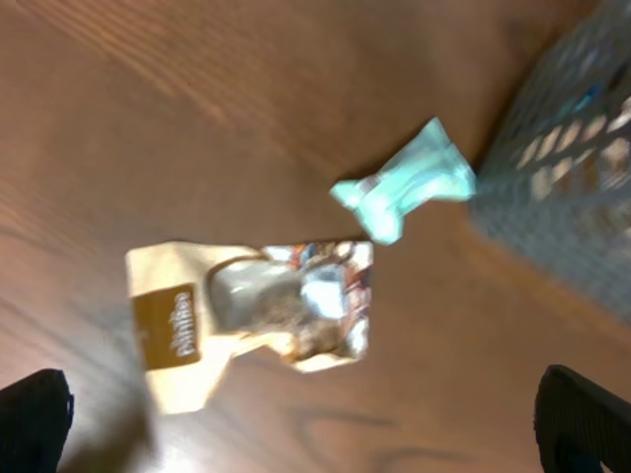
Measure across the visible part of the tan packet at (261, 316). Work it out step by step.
Actual size ≈ 21.4 cm
Endpoints: (137, 332), (367, 304)
Size in pixels = √((367 − 137)² + (332 − 304)²) = 232 px
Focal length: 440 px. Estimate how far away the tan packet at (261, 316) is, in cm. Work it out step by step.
Depth = focal length × actual size ÷ size in pixels = 440 × 21.4 ÷ 232 = 40.6 cm
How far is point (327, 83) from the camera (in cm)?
44.0
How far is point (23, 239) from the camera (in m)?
0.40
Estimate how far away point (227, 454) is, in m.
0.41
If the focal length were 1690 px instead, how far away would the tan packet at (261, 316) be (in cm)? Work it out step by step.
Depth = focal length × actual size ÷ size in pixels = 1690 × 21.4 ÷ 232 = 155.9 cm
